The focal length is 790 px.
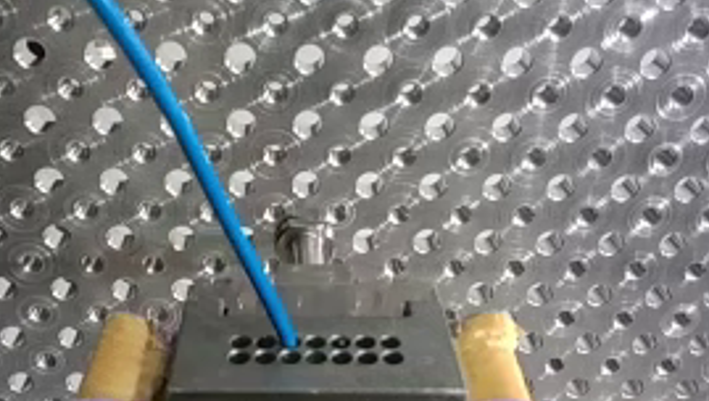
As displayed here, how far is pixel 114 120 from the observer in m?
0.232

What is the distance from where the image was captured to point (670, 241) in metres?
0.267

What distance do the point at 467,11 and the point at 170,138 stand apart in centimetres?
9.4

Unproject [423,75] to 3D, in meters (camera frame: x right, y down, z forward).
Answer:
(0.020, -0.036, 0.234)

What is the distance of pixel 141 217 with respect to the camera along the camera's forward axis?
247 millimetres

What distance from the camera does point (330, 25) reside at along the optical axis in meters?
0.225

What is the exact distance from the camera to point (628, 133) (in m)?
0.248

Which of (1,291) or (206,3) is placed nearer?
(206,3)

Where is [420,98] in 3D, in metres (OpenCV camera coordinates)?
(0.019, -0.030, 0.238)

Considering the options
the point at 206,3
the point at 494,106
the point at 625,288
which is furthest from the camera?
the point at 625,288

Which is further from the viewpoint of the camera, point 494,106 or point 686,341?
point 686,341

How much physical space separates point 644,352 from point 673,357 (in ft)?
0.036

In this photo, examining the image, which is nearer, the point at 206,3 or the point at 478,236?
the point at 206,3

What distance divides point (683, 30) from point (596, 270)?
0.080 m

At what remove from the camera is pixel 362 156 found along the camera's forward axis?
0.245 metres

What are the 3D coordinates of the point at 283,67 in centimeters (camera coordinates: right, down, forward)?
(-2.1, -3.8, 22.9)

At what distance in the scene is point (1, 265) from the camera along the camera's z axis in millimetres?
251

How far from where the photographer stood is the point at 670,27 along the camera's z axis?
9.24 inches

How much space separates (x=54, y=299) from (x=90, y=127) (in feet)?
0.211

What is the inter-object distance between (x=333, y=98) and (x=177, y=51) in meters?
0.047

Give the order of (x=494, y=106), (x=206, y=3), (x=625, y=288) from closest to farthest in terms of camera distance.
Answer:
(x=206, y=3) < (x=494, y=106) < (x=625, y=288)

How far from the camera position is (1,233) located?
246 millimetres

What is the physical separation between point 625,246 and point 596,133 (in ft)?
0.142
